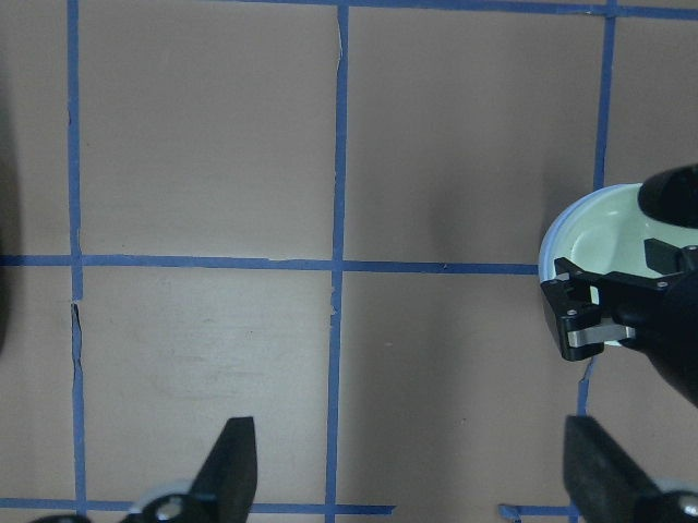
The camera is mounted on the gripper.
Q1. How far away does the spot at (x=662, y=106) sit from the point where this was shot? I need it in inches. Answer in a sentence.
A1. The distance from the camera to the spot at (x=662, y=106) is 18.3 inches.

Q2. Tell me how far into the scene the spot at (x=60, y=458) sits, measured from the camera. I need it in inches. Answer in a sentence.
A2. The photo places the spot at (x=60, y=458) at a depth of 19.2 inches.

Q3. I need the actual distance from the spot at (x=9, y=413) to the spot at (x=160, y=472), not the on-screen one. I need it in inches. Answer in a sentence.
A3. From the spot at (x=9, y=413) to the spot at (x=160, y=472) it is 6.1 inches.

